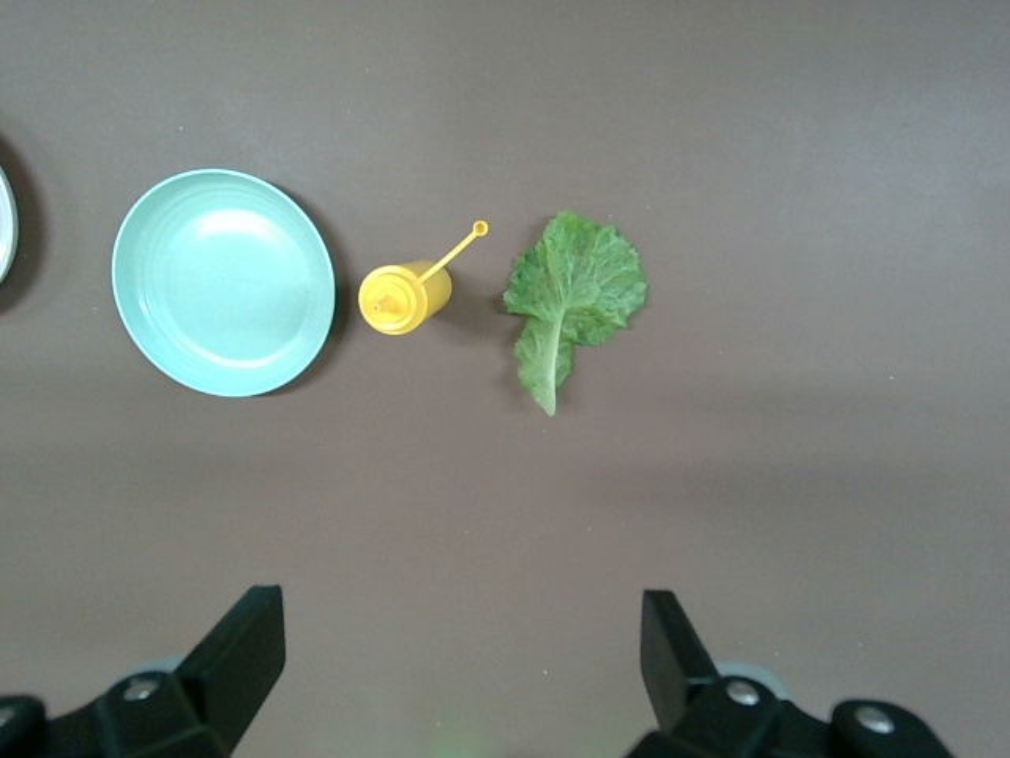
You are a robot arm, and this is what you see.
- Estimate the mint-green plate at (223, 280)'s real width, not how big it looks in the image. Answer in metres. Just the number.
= 0.198
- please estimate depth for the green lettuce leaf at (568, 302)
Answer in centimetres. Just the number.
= 53.2
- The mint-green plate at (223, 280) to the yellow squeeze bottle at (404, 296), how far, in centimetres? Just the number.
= 24.4
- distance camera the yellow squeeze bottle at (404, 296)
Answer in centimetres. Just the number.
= 40.4
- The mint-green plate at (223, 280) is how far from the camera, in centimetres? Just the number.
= 55.2
